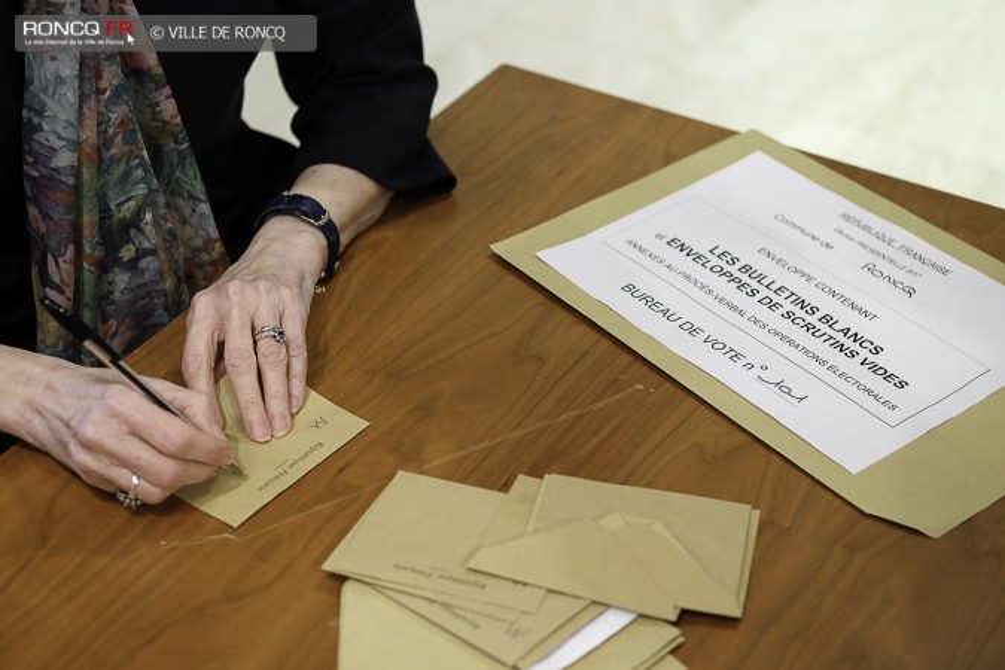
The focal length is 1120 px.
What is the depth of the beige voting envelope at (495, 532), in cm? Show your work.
Edges: (393, 601), (541, 482)
Actual span ~ 12.6 cm
Span in the image = sqrt((541 - 393)**2 + (601 - 482)**2) = 190 px
Depth = focal length * actual span / span in the image = 1120 * 12.6 / 190 = 74.3 cm
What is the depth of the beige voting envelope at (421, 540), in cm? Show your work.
Edges: (338, 546), (545, 592)
Actual span ~ 15.2 cm
Span in the image = sqrt((545 - 338)**2 + (592 - 546)**2) = 212 px
Depth = focal length * actual span / span in the image = 1120 * 15.2 / 212 = 80.3 cm
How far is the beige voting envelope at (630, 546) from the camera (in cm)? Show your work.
Edges: (472, 555), (744, 599)
Actual span ~ 19.3 cm
Span in the image = sqrt((744 - 472)**2 + (599 - 555)**2) = 276 px
Depth = focal length * actual span / span in the image = 1120 * 19.3 / 276 = 78.3 cm
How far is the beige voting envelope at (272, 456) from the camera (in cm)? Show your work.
Edges: (310, 389), (236, 527)
Actual span ~ 12.4 cm
Span in the image = sqrt((310 - 236)**2 + (527 - 389)**2) = 157 px
Depth = focal length * actual span / span in the image = 1120 * 12.4 / 157 = 88.5 cm
